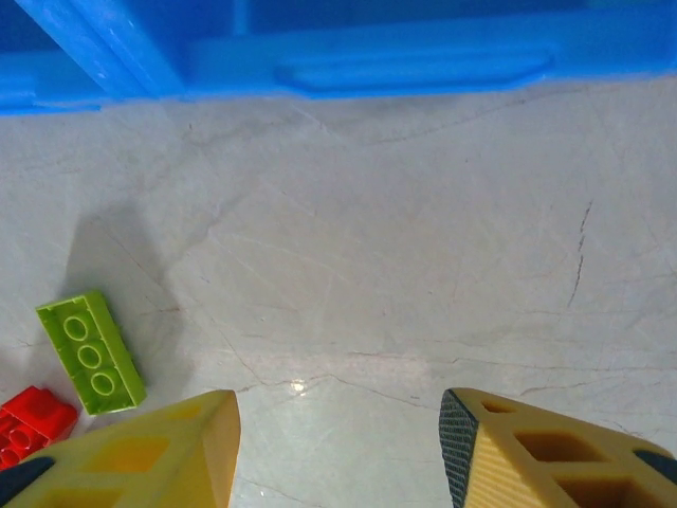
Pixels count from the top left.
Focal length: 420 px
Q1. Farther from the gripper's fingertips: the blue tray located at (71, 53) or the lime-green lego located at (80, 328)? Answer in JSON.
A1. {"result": "lime-green lego"}

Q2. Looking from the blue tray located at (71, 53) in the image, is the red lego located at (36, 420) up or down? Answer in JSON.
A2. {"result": "down"}

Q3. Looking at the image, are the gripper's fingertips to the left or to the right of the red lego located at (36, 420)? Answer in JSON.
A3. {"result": "right"}

